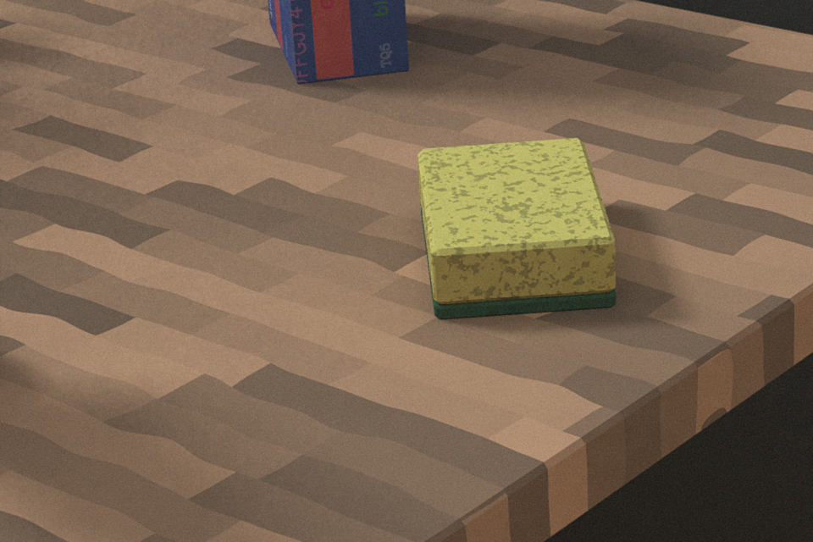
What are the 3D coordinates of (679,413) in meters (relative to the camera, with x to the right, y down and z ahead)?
(0.098, 0.051, 0.826)

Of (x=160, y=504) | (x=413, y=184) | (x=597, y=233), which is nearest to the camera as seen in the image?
(x=160, y=504)

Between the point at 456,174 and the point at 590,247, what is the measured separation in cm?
8.6

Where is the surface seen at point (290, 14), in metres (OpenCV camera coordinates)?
(-0.056, -0.123, 1.109)

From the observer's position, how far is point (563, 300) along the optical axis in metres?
0.870

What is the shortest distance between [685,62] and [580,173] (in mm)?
216

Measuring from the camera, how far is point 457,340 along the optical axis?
2.805 feet

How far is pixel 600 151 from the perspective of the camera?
1.018m

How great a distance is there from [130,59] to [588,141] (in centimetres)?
26.4

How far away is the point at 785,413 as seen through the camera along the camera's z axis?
1.490 m

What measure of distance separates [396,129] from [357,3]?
83 millimetres

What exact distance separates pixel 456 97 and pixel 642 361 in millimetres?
288

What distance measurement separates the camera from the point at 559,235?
0.865 metres

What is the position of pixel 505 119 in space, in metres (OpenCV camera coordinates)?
(0.045, -0.069, 1.059)

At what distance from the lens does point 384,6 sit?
111.0cm

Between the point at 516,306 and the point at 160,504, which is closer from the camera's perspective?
the point at 160,504

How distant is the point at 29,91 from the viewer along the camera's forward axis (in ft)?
3.713

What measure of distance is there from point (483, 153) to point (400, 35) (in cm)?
18.8

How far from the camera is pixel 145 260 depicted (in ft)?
3.077

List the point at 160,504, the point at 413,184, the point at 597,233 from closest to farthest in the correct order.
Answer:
the point at 160,504 → the point at 597,233 → the point at 413,184

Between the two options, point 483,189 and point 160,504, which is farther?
point 483,189

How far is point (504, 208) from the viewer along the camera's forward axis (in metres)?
0.892
